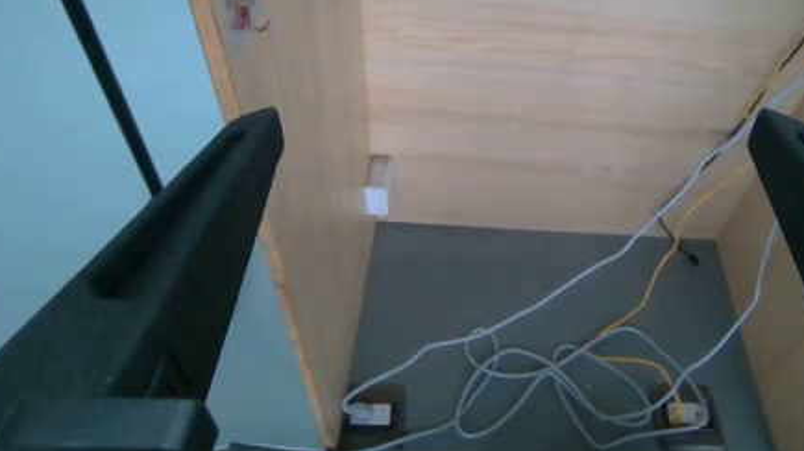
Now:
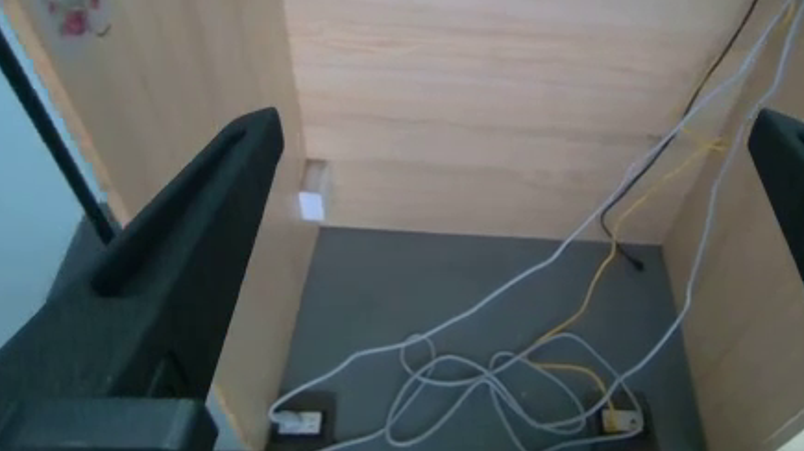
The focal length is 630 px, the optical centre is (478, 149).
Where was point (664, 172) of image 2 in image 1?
[725, 168]
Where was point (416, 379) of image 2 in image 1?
[482, 372]
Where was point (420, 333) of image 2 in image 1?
[485, 327]
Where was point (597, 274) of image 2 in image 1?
[658, 269]
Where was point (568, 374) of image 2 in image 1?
[631, 367]
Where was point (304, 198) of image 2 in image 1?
[369, 193]
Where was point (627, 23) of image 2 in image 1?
[702, 18]
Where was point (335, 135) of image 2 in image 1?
[401, 131]
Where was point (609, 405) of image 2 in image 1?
[675, 398]
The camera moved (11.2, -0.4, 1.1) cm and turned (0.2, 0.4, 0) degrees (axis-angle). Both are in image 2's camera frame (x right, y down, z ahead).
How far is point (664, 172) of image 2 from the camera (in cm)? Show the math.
Match in image 1: (725, 168)
Lens distortion: small
With the camera's turn undone = (725, 168) rotated by (-0.2, -0.4, 0) degrees = (720, 170)
Parallax in x = 720 - 664 = 56 px
Pixels from centre = 720 - 478 = 242 px
Depth = (focal length · move right - pixels from centre · move ahead) / parallax = (630 · 11.2 - 242 · 1.1) / 56 = (7056 - 266.2) / 56 = 6789.8 / 56 = 121.2 cm
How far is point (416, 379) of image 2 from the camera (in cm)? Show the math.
Match in image 1: (482, 372)
Lens distortion: small
With the camera's turn undone = (482, 372) rotated by (-0.2, -0.4, 0) degrees = (478, 374)
Parallax in x = 478 - 416 = 62 px
Pixels from centre = 478 - 478 = 0 px
Depth = (focal length · move right - pixels from centre · move ahead) / parallax = (630 · 11.2 - 0 · 1.1) / 62 = (7056 - 0) / 62 = 7056 / 62 = 113.8 cm
